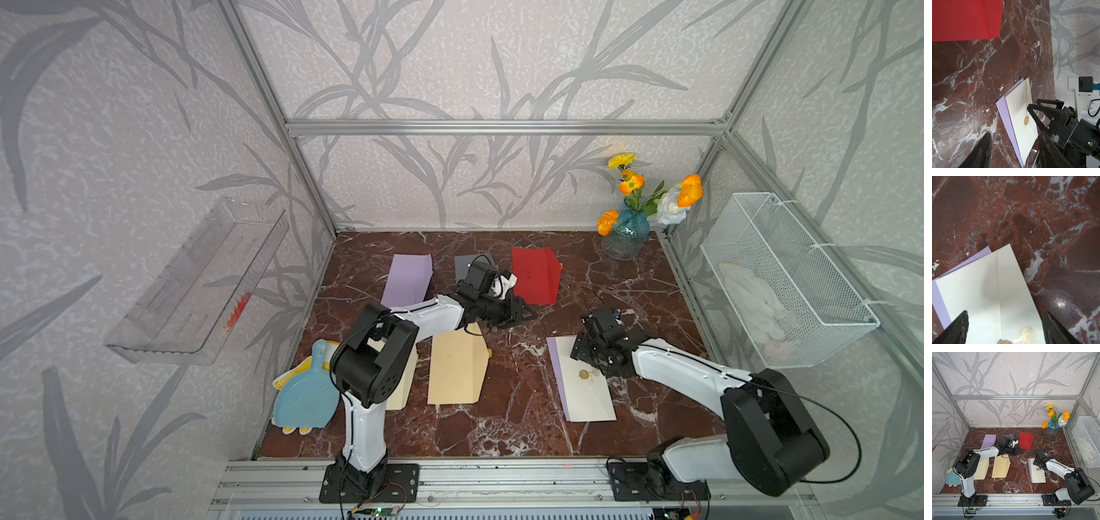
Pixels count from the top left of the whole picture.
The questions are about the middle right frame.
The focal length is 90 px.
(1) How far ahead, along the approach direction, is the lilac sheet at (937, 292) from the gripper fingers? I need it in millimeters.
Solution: 37
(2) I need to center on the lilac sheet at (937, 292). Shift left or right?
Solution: left
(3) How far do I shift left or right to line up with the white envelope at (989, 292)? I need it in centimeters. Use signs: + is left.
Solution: 2.0
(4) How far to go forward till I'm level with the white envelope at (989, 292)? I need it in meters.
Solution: 0.028
